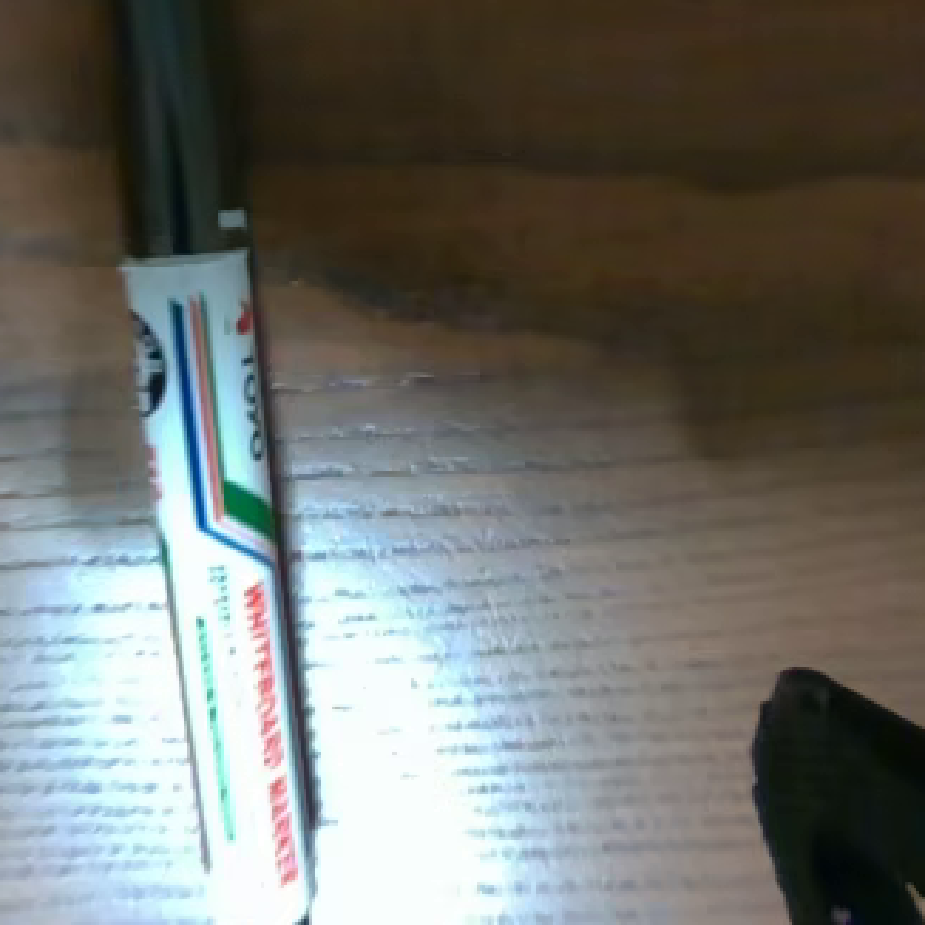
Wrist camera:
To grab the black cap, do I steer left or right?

Left.

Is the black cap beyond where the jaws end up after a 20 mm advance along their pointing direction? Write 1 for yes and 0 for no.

1

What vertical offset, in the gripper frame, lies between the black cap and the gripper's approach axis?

61 mm up.

